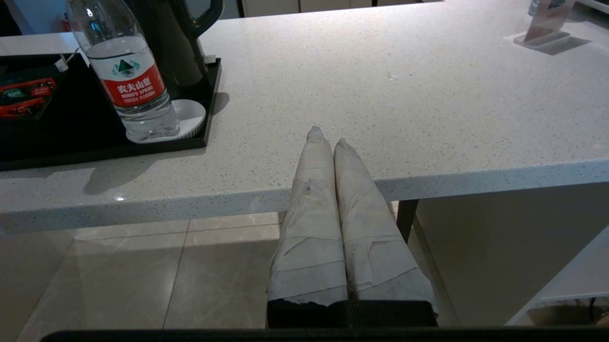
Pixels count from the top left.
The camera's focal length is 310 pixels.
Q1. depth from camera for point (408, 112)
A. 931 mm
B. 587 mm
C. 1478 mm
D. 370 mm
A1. D. 370 mm

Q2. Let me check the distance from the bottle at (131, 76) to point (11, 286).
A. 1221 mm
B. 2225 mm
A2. A. 1221 mm

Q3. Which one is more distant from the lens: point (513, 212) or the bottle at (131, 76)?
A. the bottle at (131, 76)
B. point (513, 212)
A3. B. point (513, 212)

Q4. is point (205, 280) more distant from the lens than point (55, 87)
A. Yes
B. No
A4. A. Yes

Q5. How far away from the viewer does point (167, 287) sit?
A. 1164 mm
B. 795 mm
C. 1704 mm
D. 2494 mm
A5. A. 1164 mm

